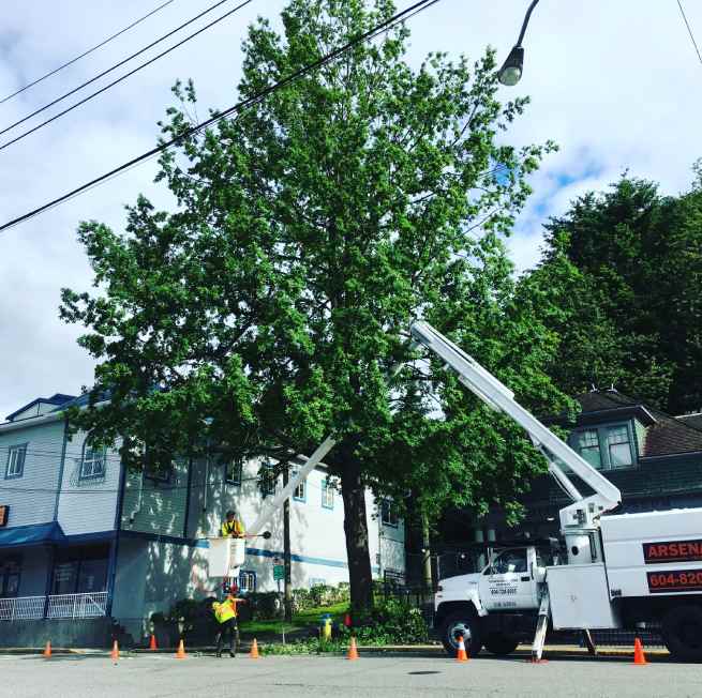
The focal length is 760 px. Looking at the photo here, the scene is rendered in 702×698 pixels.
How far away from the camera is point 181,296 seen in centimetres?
2047

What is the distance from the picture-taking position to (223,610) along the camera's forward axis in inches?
697

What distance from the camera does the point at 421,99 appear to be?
23.6 metres

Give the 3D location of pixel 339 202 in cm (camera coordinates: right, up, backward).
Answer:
(-34, 428, -2230)

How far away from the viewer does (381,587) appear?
30844mm

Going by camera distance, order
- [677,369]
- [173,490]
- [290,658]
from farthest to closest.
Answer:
1. [677,369]
2. [173,490]
3. [290,658]

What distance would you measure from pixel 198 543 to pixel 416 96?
19249 mm

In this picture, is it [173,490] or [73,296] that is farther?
[173,490]

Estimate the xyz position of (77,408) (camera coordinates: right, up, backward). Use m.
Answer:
(-8.26, -1.80, -23.03)

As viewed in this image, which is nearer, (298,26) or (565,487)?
(565,487)

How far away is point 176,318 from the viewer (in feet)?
69.9

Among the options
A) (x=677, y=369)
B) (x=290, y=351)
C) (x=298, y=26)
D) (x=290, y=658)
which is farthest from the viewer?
(x=677, y=369)

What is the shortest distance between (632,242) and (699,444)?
22.1 meters

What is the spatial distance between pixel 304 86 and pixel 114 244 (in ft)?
25.0

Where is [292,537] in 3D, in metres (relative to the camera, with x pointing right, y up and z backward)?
(-2.75, -8.82, -35.53)

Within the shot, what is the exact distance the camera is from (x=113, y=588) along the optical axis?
27.1 meters

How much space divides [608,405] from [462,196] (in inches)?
564

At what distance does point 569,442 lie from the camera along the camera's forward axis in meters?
33.1

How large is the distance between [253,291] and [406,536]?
31272 mm

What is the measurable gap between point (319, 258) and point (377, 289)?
106 inches

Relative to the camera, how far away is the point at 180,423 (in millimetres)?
19938

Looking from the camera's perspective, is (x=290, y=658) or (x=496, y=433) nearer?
(x=290, y=658)

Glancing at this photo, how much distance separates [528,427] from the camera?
647 inches
